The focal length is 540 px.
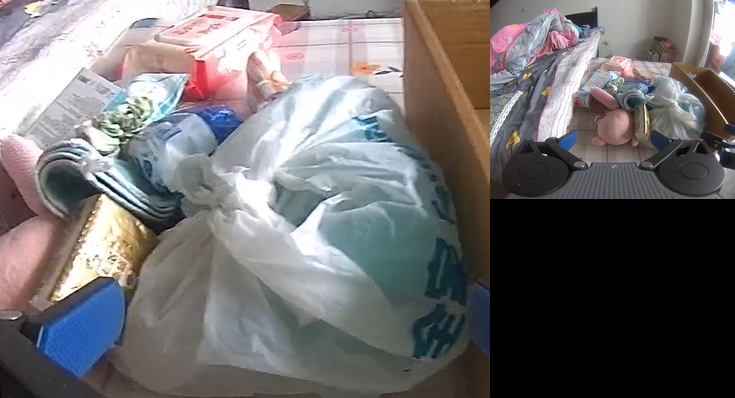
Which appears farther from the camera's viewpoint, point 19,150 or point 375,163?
point 19,150

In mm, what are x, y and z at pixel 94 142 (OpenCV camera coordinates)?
(-122, -44, 427)

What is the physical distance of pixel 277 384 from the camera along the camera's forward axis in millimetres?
266

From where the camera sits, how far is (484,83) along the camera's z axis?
461 mm

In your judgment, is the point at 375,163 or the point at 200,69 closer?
the point at 375,163

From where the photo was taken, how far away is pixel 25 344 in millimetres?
79

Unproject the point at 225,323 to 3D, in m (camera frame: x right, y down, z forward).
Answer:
(-0.010, 0.060, 0.257)

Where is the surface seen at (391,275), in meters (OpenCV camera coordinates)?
(0.067, 0.036, 0.244)

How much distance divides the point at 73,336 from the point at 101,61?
2.140ft

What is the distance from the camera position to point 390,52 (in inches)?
24.52

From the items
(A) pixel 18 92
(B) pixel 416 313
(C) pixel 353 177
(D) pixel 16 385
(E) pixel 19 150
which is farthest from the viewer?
(A) pixel 18 92

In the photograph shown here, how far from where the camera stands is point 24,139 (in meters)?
0.398

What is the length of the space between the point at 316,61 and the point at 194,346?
453 mm

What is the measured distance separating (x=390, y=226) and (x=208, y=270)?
97 millimetres

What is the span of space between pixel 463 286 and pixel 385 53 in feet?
1.465

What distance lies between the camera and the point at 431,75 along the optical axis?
0.333 meters

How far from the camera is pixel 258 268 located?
10.05 inches

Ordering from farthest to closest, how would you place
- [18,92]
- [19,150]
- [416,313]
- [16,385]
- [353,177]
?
[18,92]
[19,150]
[353,177]
[416,313]
[16,385]

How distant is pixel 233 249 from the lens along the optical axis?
10.36 inches

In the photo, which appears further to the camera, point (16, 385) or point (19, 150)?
point (19, 150)

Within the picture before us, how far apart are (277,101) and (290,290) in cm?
13.6

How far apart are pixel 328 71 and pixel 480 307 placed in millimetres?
517

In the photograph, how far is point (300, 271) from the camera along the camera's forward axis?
0.247 metres
